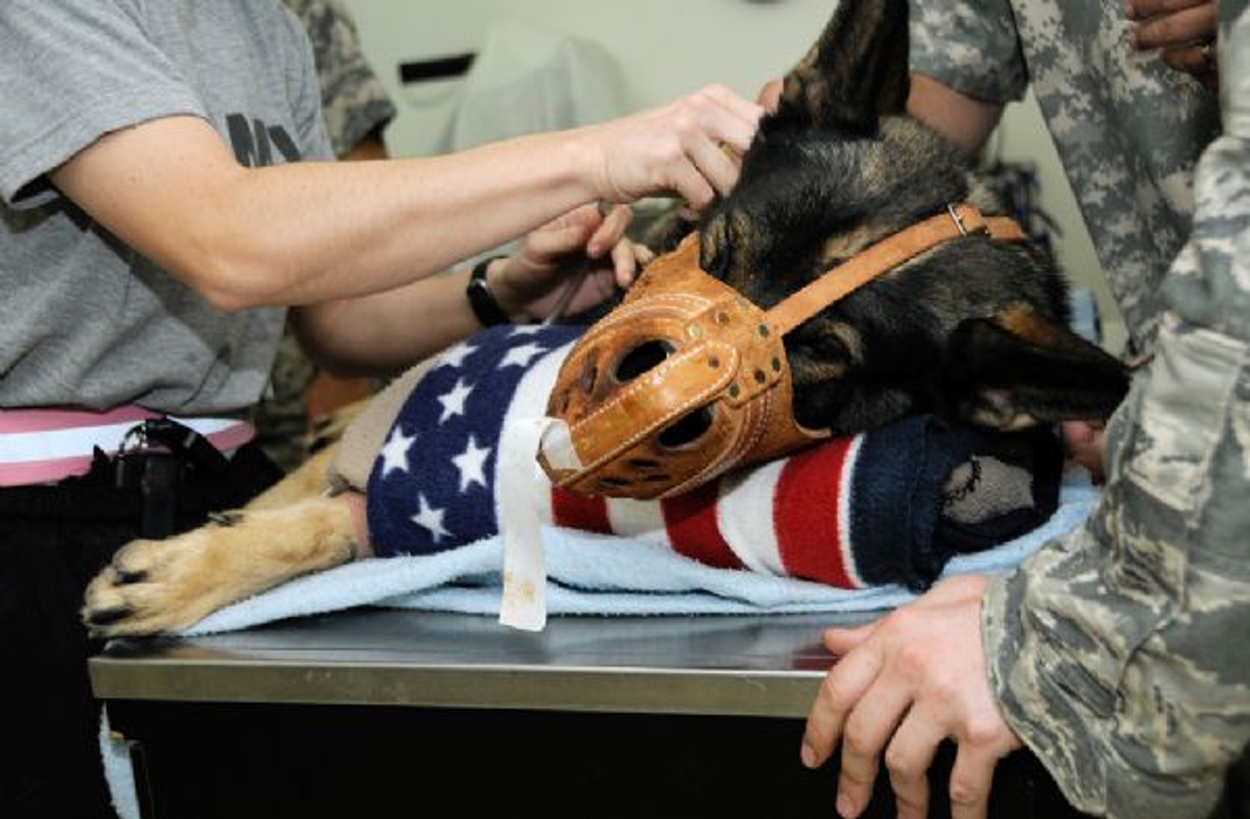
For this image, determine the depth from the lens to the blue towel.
4 feet

